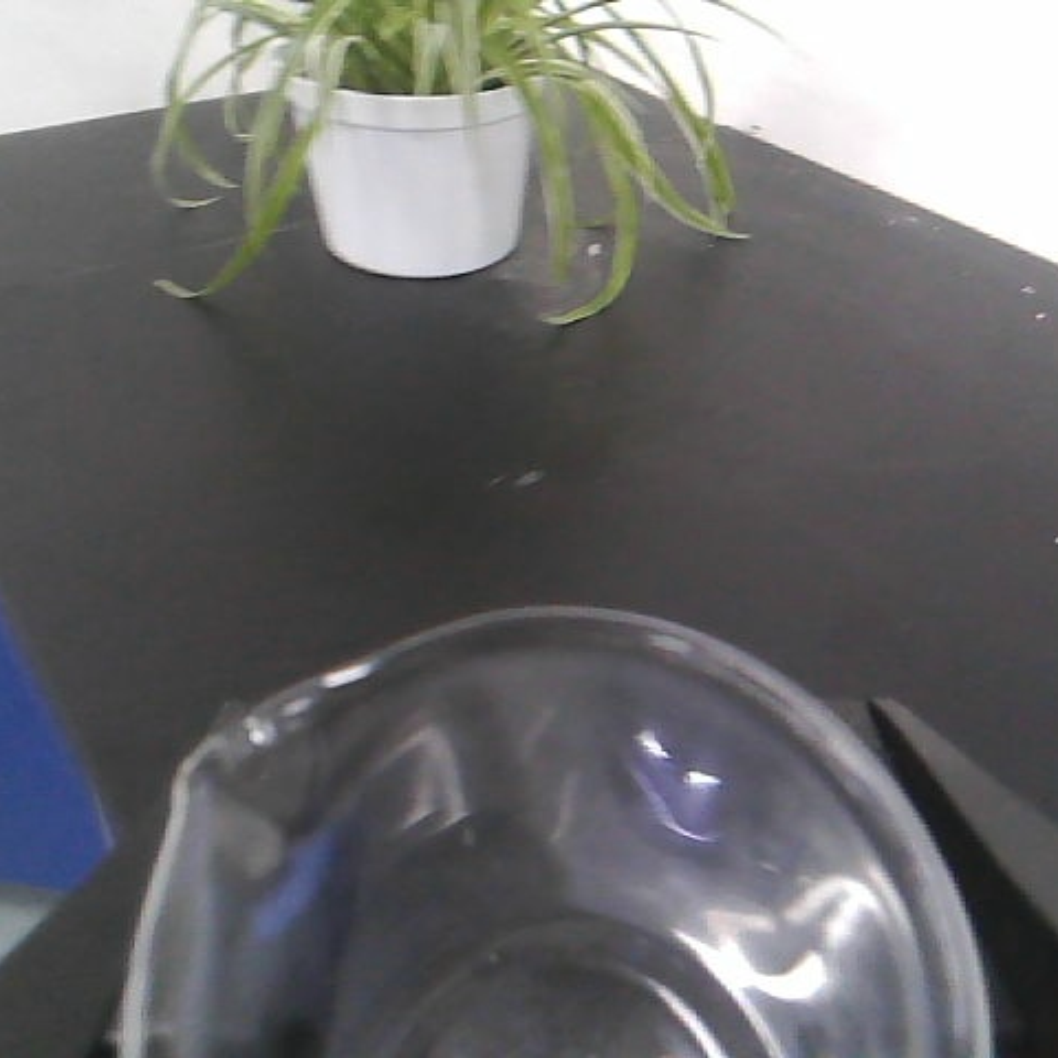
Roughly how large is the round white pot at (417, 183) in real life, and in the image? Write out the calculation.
Actual span ≈ 14.7 cm
Edge pixels: (312, 186), (525, 180)
Span in the image = √((525 − 312)² + (186 − 180)²) = 213 px
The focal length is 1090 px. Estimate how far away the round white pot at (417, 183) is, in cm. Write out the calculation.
Distance from the camera = focal length × actual span ÷ span in the image = 1090 × 14.7 ÷ 213 = 75.2 cm
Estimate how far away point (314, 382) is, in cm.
66.5
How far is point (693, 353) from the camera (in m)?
0.718
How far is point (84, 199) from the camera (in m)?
0.872
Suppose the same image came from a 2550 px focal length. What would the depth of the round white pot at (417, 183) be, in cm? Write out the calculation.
Distance from the camera = focal length × actual span ÷ span in the image = 2550 × 14.7 ÷ 213 = 176.0 cm
